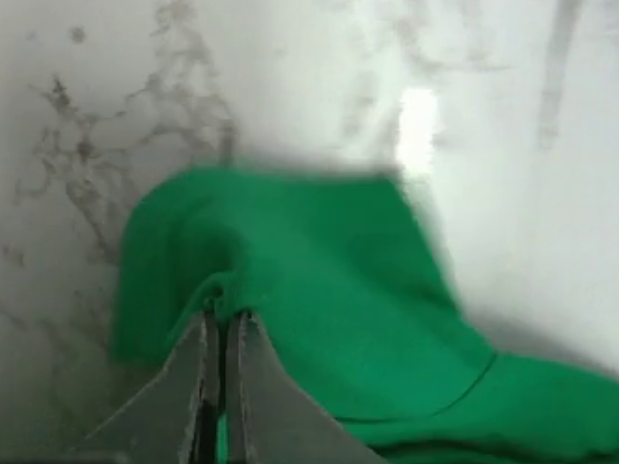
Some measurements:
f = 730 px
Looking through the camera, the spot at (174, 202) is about 231 millimetres away.
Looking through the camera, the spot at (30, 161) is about 216 millimetres away.
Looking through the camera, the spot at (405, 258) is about 276 millimetres away.
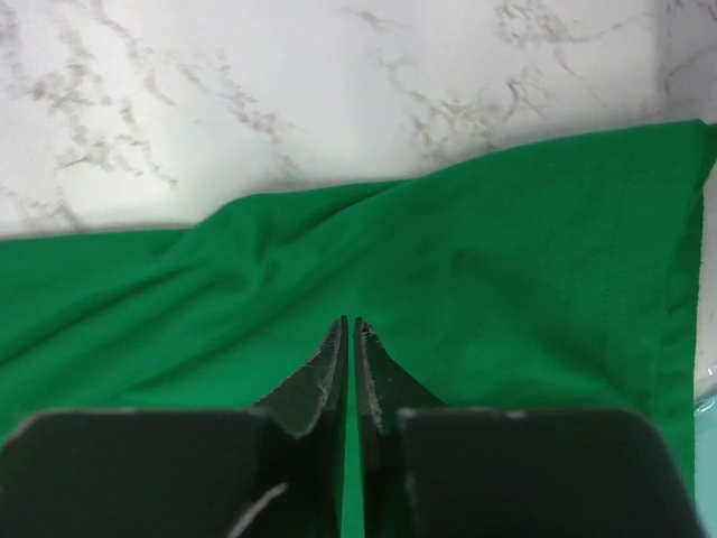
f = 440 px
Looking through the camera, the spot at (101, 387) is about 199 millimetres away.
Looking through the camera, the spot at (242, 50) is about 168 millimetres away.
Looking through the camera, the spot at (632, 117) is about 157 millimetres away.
